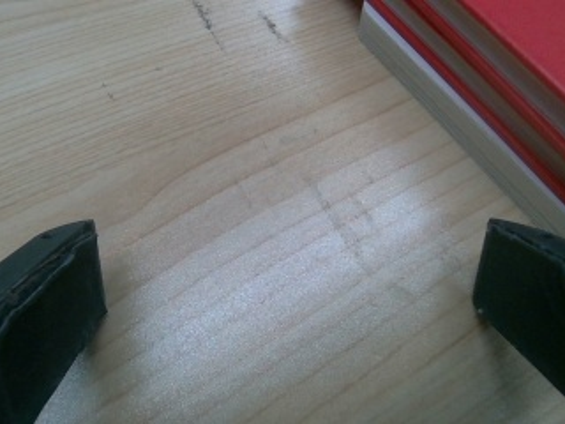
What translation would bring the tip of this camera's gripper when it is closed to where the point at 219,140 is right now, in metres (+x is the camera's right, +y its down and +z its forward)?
(-0.019, -0.030, 0.004)

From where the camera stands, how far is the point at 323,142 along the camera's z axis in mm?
120

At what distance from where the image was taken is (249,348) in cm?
9.3

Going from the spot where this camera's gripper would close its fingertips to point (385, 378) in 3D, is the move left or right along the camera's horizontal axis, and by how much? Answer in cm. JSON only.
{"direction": "right", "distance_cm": 2.5}

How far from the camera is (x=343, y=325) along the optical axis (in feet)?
0.318

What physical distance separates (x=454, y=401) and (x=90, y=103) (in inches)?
5.26

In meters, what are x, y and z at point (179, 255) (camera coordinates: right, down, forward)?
(-0.028, 0.012, 0.102)

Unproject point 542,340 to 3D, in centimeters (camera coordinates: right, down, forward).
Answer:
(4.7, 2.3, 7.4)

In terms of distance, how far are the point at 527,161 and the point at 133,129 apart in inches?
4.45

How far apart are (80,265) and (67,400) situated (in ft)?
0.122

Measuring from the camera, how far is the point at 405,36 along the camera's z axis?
0.124m

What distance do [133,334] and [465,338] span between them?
0.269 feet

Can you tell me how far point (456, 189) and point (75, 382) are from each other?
114 mm

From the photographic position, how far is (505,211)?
0.114 metres

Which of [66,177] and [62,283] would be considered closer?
[62,283]

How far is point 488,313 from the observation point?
95 mm

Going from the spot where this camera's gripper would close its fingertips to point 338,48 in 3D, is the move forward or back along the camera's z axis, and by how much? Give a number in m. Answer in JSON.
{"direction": "forward", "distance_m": 0.025}

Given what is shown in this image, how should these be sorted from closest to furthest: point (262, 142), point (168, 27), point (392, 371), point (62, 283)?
point (62, 283)
point (392, 371)
point (262, 142)
point (168, 27)

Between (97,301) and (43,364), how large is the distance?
2.4 centimetres

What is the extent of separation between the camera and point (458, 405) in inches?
3.59

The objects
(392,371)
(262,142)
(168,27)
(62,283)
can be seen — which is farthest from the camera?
(168,27)

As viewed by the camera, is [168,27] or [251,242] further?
[168,27]

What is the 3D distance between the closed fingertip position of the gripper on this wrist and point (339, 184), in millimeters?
23

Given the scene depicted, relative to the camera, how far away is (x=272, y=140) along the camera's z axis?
119 millimetres

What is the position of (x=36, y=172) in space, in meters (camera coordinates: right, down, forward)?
(-0.075, -0.012, 0.109)

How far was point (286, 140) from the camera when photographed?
120 mm
